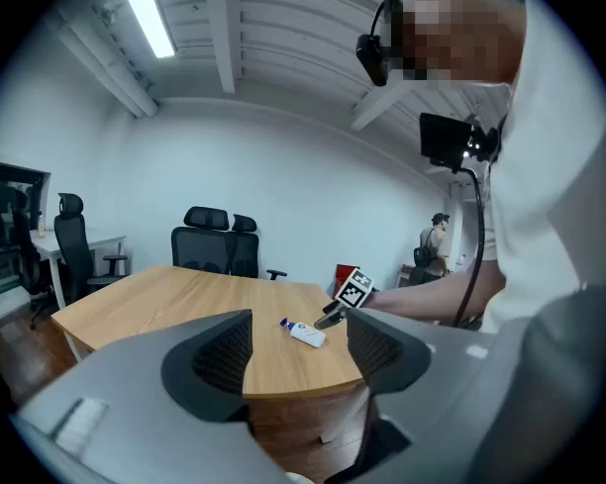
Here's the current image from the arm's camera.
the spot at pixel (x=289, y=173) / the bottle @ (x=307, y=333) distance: 1.4m
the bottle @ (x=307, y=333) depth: 0.4m
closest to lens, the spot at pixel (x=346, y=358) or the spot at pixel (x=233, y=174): the spot at pixel (x=346, y=358)
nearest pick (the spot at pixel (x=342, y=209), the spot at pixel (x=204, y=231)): the spot at pixel (x=204, y=231)
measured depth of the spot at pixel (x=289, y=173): 1.4m
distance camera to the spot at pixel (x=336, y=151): 1.5m
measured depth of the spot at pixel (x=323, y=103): 1.3m
